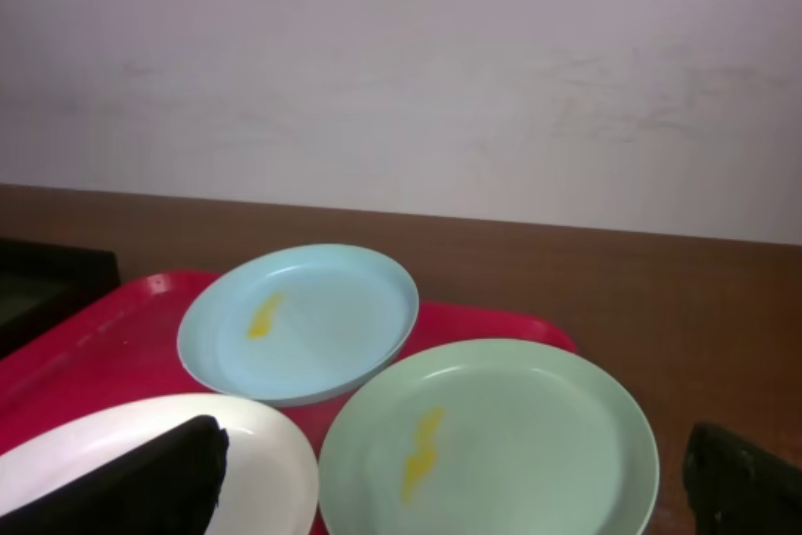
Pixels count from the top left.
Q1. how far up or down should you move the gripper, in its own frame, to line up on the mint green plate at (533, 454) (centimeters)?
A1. down 15.0 centimeters

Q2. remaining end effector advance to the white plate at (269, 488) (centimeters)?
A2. 12.3 centimeters

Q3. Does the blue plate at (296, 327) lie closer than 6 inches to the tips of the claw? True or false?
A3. false

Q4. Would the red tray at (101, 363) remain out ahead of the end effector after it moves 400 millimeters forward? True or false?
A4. false

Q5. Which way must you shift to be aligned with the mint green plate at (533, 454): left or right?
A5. right

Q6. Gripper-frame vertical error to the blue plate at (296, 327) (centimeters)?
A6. down 14.2 centimeters

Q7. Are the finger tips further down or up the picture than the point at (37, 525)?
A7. up

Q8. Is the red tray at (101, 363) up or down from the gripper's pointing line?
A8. down

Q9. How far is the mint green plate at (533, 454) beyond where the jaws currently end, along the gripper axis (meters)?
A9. 0.143 meters

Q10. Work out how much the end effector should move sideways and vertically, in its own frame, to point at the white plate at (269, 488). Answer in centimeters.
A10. left 10.5 centimeters, then down 15.8 centimeters

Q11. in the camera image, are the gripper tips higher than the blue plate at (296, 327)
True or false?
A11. false

